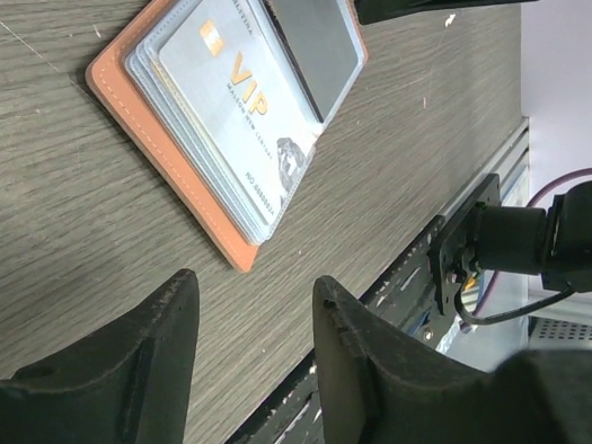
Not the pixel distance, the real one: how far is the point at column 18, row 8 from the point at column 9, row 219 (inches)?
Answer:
Roughly 2.3 inches in a straight line.
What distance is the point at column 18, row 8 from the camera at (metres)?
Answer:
0.128 metres, roughly.
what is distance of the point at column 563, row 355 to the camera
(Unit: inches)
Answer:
1.4 inches or so.
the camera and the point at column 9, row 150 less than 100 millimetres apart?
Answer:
no
